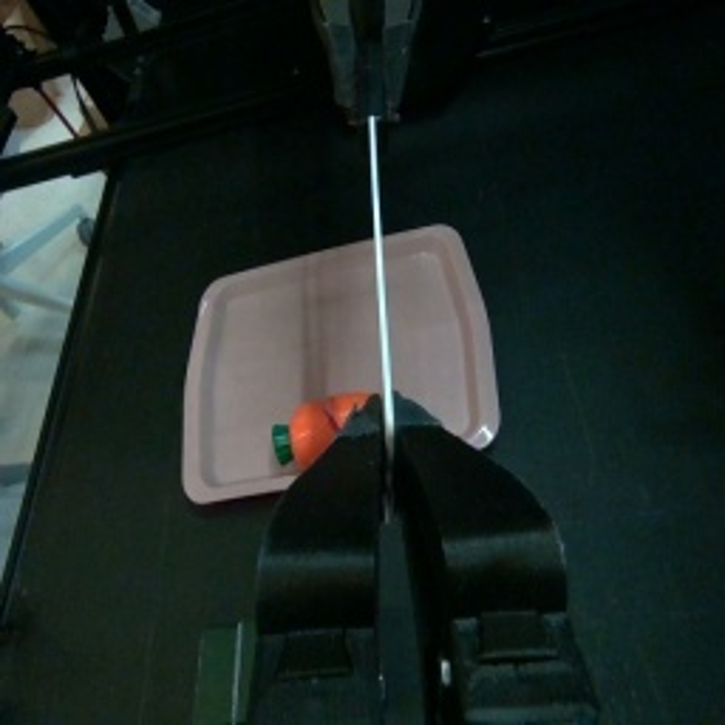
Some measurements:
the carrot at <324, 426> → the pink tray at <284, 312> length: 4.5 inches
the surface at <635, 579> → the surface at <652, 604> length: 0.5 inches
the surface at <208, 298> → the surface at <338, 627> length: 13.9 inches
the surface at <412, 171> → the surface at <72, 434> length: 13.8 inches
